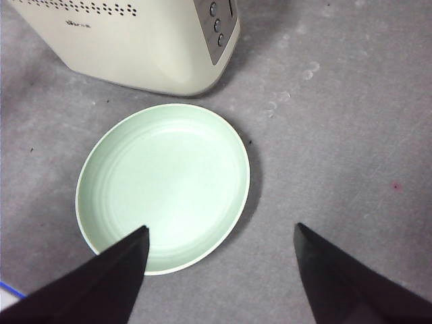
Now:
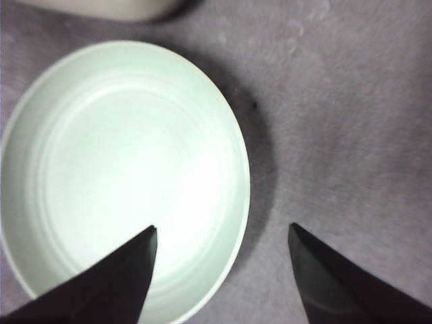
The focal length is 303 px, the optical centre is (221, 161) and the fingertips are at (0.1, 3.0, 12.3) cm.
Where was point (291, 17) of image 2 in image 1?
[270, 99]
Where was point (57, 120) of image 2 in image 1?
[125, 148]
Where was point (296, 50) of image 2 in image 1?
[273, 115]
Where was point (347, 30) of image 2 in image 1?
[299, 106]
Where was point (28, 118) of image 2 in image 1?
[105, 146]
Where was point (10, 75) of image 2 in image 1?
[90, 124]
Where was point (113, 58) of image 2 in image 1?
[170, 111]
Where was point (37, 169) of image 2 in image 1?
[105, 176]
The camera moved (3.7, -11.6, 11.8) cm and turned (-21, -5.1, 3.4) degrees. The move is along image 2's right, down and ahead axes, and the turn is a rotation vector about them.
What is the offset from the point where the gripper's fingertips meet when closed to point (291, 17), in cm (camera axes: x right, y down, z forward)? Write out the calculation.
Same point in image 1: (270, 99)
Lens distortion: small
Corrected for the turn = (270, 99) rotated by (21, 5.1, -3.4) degrees = (301, -40)
Parallax in y = -40 - 17 = -57 px
Pixels from centre = -40 - 161 = -201 px
Depth = (focal length * move down - pixels from centre * move ahead) / parallax = (303 * (-11.6) - (-201) * 11.8) / (-57) = (-3514.8 - (-2371.8)) / (-57) = -1143 / (-57) = 20.1 cm
Right of the camera = (x - centre x) * depth / focal length = (291 - 221) * 20.1 / 303 = 4.6 cm
Down from the camera = (y - centre y) * depth / focal length = (17 - 161) * 20.1 / 303 = -9.6 cm
Offset = (right, down, depth) - fingertips = (4.6, -9.6, 20.1) - (0.1, 3.0, 12.3) = (4.5, -12.6, 7.8) cm
Between the fingers? no
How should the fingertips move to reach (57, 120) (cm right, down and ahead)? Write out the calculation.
Same point in image 1: (125, 148)
Lens distortion: small
Corrected for the turn = (125, 148) rotated by (21, 5.1, -3.4) degrees = (143, 37)
Parallax in x = 143 - 57 = 86 px
Pixels from centre = 143 - 221 = -78 px
Depth = (focal length * move right - pixels from centre * move ahead) / parallax = (303 * 3.7 - (-78) * 11.8) / 86 = (1121.1 - (-920.4)) / 86 = 2041.5 / 86 = 23.7 cm
Right of the camera = (x - centre x) * depth / focal length = (57 - 221) * 23.7 / 303 = -12.8 cm
Down from the camera = (y - centre y) * depth / focal length = (120 - 161) * 23.7 / 303 = -3.2 cm
Offset = (right, down, depth) - fingertips = (-12.8, -3.2, 23.7) - (0.1, 3.0, 12.3) = (-12.9, -6.2, 11.4) cm
Between the fingers? no
